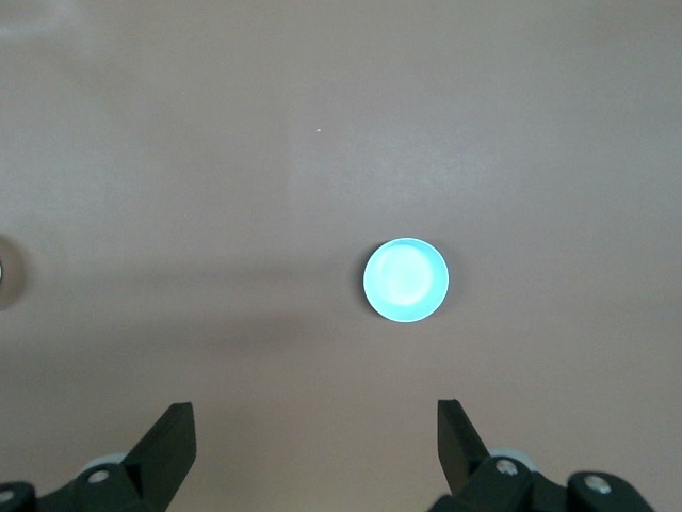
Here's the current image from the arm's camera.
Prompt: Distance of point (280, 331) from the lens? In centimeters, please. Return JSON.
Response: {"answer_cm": 63.0}

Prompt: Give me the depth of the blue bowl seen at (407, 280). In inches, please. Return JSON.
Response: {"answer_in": 24.1}

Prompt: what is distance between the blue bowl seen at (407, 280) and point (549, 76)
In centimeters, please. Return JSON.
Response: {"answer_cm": 35.7}

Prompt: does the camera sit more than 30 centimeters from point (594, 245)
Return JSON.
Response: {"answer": true}

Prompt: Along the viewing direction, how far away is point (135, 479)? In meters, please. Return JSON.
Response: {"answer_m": 0.113}

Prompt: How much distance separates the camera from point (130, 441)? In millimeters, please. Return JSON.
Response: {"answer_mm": 650}

